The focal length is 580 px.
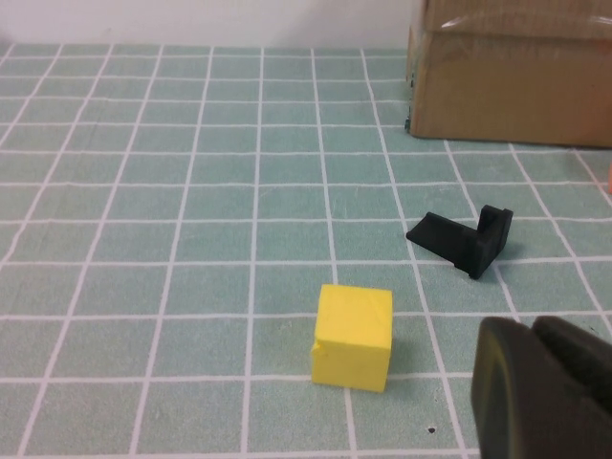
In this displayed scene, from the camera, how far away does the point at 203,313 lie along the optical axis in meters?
0.315

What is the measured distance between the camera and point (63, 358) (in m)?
0.292

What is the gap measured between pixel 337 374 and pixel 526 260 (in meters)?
0.149

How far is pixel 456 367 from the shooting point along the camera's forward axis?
0.289m

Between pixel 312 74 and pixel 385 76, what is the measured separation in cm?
6.7

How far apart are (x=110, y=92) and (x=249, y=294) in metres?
0.273

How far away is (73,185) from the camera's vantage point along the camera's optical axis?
1.318 feet

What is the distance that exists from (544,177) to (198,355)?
0.274m

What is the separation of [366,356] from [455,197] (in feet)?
0.572

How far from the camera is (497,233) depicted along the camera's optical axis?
1.087ft

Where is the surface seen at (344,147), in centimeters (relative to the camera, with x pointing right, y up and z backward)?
(3.2, 7.2, -44.0)

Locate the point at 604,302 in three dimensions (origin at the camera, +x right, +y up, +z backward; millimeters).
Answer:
(167, -33, -323)

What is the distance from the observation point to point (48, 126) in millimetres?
459

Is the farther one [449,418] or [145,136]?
[145,136]

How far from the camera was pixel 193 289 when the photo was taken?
328mm

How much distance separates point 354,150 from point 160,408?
0.246 m

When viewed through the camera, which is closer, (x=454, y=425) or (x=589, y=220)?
(x=454, y=425)

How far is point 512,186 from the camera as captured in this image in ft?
1.325

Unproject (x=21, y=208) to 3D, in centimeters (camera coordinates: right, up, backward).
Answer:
(-18.3, 2.2, -38.1)

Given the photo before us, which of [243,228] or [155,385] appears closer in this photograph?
[155,385]

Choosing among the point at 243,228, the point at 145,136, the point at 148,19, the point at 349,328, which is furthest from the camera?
the point at 148,19

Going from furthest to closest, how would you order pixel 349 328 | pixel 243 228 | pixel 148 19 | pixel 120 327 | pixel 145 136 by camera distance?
pixel 148 19 > pixel 145 136 > pixel 243 228 > pixel 120 327 > pixel 349 328

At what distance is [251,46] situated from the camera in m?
0.576
